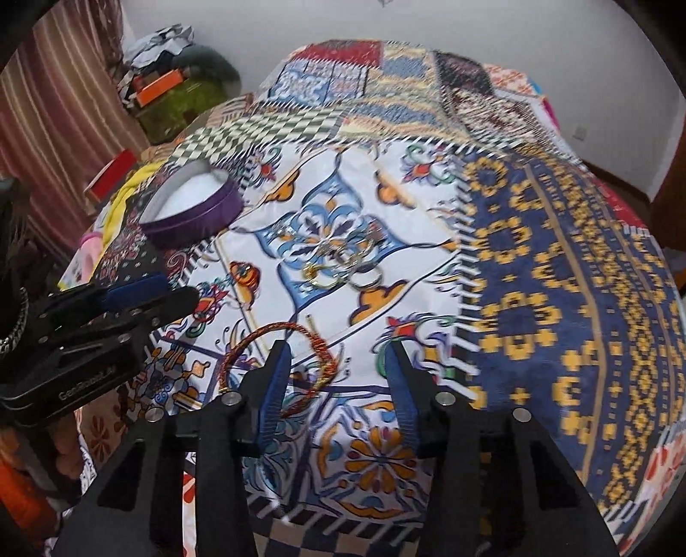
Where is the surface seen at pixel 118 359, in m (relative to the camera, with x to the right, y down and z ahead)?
(-0.089, 0.032, 0.080)

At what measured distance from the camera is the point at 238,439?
0.061 metres

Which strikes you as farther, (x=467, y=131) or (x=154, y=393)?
(x=467, y=131)

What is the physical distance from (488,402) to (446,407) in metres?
0.030

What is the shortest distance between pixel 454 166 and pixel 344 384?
18.4 centimetres

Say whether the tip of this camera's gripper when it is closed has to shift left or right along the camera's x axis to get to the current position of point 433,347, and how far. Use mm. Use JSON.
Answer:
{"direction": "right", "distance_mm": 44}

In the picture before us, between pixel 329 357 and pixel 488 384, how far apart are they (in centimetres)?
8.3

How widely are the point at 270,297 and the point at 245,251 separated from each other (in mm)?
49

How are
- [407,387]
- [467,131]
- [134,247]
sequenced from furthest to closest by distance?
[467,131] > [134,247] > [407,387]

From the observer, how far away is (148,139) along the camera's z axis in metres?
1.254

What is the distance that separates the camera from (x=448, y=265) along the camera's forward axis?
153 mm

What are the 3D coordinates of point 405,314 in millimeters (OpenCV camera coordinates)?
(40, 17, 144)

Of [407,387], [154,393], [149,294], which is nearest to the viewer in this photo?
[407,387]

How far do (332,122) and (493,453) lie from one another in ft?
0.959

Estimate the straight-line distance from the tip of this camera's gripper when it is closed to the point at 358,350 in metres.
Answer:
0.015

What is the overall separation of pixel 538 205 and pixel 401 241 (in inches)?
4.07

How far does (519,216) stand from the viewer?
141mm

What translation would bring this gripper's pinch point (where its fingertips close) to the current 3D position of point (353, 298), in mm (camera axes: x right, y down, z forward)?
(11, -27, 31)

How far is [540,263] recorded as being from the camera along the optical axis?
0.372 ft

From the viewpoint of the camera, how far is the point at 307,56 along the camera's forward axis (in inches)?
19.56

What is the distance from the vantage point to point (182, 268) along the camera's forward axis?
0.631 ft

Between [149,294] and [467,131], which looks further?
[467,131]

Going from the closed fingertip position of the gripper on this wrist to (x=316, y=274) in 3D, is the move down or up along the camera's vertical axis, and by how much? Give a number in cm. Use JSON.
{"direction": "up", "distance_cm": 4.2}

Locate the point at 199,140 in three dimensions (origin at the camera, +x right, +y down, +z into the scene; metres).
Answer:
(-0.193, -0.204, 0.304)

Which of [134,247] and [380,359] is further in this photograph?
[134,247]

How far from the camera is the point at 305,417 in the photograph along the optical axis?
0.383ft

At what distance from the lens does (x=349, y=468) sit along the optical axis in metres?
0.097
